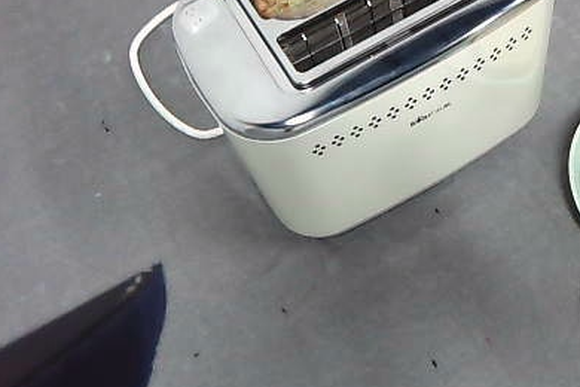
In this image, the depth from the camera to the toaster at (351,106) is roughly 16 inches.
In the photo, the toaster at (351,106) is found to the left of the gripper.
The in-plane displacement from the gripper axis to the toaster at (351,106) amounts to 1 inch to the left and 2 inches down.
